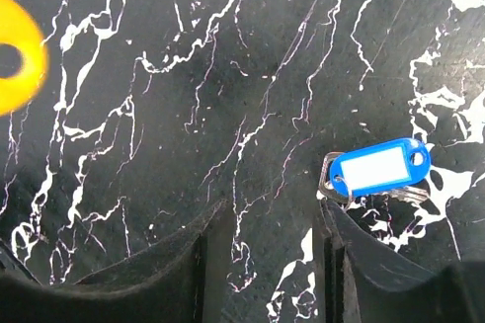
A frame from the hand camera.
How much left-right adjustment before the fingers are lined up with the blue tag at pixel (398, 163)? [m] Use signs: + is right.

0.058

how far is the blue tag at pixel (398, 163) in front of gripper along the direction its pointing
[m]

0.032

